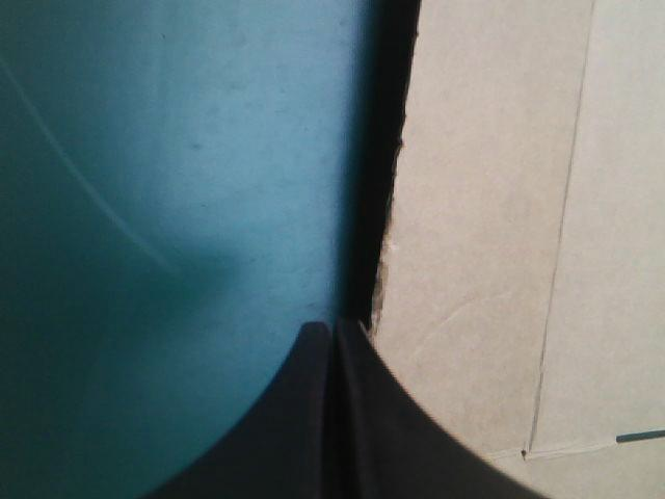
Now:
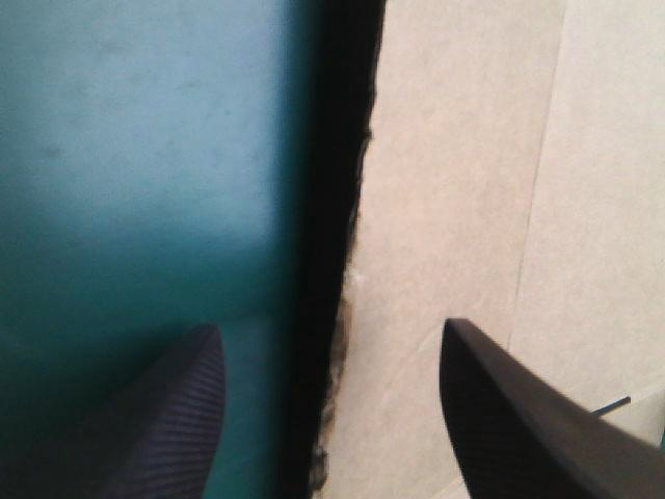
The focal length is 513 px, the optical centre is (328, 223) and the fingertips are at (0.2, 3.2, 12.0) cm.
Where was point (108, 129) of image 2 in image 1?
[230, 134]
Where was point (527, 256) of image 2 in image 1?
[560, 265]
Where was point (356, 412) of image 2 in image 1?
[392, 354]
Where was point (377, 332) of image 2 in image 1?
[410, 293]
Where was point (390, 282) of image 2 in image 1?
[420, 256]
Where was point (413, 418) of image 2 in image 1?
[444, 377]
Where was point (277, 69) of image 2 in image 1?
[342, 102]
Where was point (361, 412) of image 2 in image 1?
[396, 356]
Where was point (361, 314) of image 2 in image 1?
[395, 276]
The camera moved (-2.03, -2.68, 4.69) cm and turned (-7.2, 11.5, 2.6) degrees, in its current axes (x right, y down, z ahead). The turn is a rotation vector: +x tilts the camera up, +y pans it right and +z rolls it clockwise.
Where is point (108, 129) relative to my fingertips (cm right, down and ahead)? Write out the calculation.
Match in image 1: (230, 134)
Lens distortion: small
Corrected for the turn = (230, 134) rotated by (7.2, -11.5, -2.6) degrees = (106, 65)
Parallax in y = 65 - 129 = -64 px
Pixels from centre = 65 - 223 = -158 px
Depth = (focal length * move down - pixels from centre * move ahead) / parallax = (513 * (-2.68) - (-158) * 4.69) / (-64) = (-1374.84 - (-741.02)) / (-64) = -633.82 / (-64) = 9.9 cm
Right of the camera = (x - centre x) * depth / focal length = (108 - 328) * 9.9 / 513 = -4.2 cm
Down from the camera = (y - centre y) * depth / focal length = (129 - 223) * 9.9 / 513 = -1.8 cm
Offset = (right, down, depth) - fingertips = (-4.2, -1.8, 9.9) - (0.2, 3.2, 12.0) = (-4.4, -5.0, -2.1) cm
Would the fingertips close on that exact spot? no
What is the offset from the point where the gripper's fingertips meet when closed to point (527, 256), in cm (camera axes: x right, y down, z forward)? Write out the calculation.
Match in image 1: (560, 265)
Lens distortion: small
Corrected for the turn = (560, 265) rotated by (7.2, -11.5, -2.6) degrees = (445, 192)
Parallax in x = 445 - 527 = -82 px
Pixels from centre = 445 - 328 = 117 px
Depth = (focal length * move right - pixels from centre * move ahead) / parallax = (513 * (-2.03) - 117 * 4.69) / (-82) = (-1041.39 - 548.73) / (-82) = -1590.12 / (-82) = 19.4 cm
Right of the camera = (x - centre x) * depth / focal length = (527 - 328) * 19.4 / 513 = 7.5 cm
Down from the camera = (y - centre y) * depth / focal length = (256 - 223) * 19.4 / 513 = 1.2 cm
Offset = (right, down, depth) - fingertips = (7.5, 1.2, 19.4) - (0.2, 3.2, 12.0) = (7.3, -2.0, 7.4) cm
Would the fingertips close on that exact spot? no
